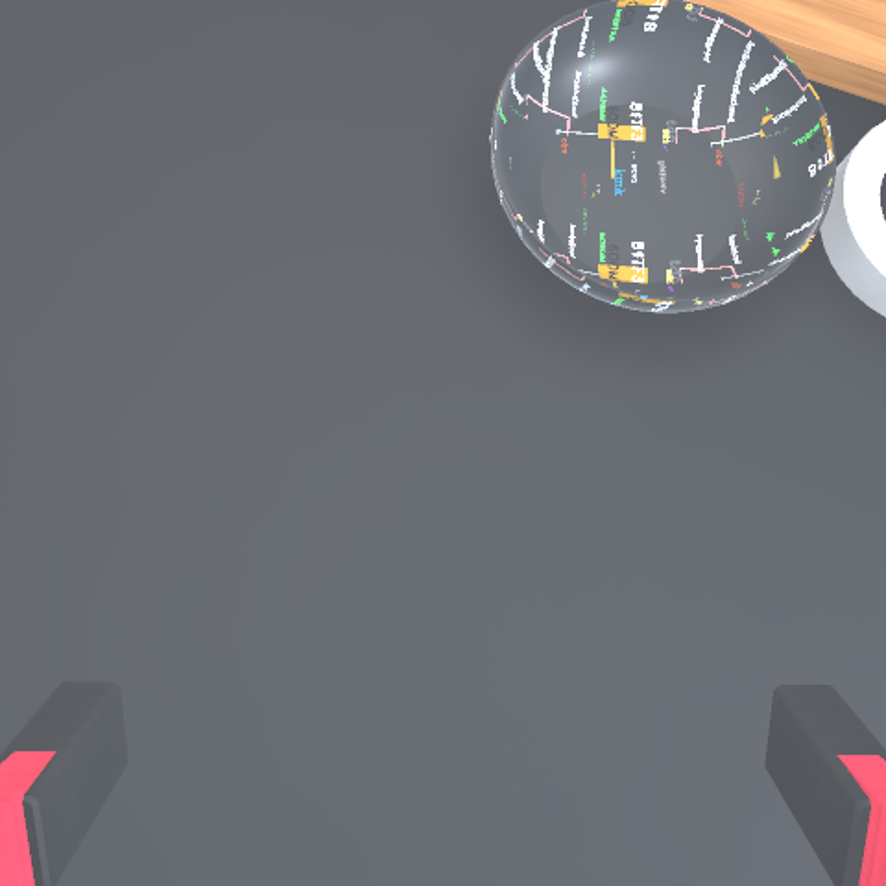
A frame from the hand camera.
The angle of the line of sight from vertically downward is 15 deg.
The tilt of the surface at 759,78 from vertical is 22 deg.
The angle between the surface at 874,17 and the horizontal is 0 deg.
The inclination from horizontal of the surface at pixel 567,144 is 0 deg.
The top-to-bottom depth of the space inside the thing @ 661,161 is 4 cm.
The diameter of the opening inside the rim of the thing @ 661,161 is 16 cm.
